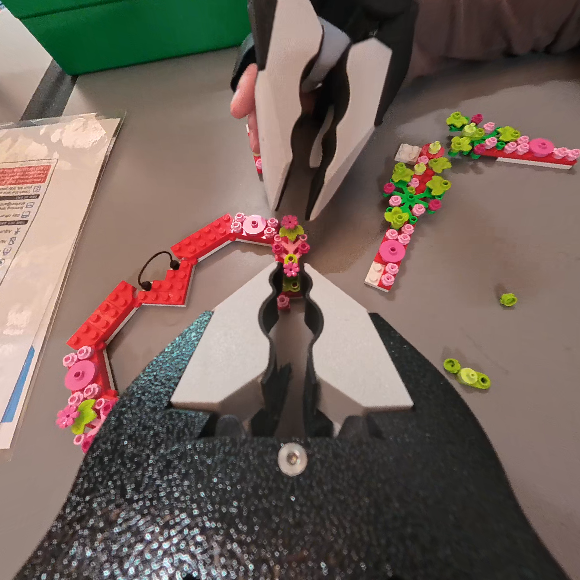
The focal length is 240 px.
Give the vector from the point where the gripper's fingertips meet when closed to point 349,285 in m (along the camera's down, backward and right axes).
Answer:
(0.012, -0.008, 0.039)

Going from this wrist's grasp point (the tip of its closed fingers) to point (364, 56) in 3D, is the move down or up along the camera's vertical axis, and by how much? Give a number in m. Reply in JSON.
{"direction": "up", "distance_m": 0.112}

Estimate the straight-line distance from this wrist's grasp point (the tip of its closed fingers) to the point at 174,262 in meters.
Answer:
0.08

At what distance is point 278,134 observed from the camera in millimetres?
125

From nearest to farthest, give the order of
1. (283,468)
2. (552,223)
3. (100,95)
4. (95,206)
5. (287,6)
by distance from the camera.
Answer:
(283,468), (287,6), (552,223), (95,206), (100,95)

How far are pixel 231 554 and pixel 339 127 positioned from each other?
166 mm

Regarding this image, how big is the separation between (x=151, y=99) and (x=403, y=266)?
0.30m

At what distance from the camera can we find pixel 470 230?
168 mm

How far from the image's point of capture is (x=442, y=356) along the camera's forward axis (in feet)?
0.46

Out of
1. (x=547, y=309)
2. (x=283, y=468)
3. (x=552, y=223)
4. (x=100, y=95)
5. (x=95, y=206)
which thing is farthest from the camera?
(x=100, y=95)

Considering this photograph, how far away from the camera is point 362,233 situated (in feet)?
0.57

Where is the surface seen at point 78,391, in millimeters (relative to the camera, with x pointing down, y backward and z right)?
(56, -134, -117)

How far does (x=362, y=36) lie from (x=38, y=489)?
0.30m

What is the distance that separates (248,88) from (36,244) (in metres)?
0.20

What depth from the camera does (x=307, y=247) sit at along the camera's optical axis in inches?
5.94

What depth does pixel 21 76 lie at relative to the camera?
0.971 feet

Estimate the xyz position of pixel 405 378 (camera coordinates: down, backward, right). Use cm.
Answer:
(2.6, -7.1, 3.4)

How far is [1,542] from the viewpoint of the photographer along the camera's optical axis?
121 millimetres

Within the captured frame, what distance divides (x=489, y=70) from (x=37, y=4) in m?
0.43

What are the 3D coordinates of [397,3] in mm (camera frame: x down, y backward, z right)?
(-153, -130, 57)

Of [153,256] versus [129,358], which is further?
[153,256]

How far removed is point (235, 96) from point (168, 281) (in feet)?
0.39

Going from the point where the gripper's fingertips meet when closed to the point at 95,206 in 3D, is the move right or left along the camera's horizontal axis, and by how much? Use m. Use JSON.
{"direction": "left", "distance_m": 0.164}

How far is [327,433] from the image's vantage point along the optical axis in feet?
0.42

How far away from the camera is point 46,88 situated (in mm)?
281

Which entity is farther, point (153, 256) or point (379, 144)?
point (379, 144)
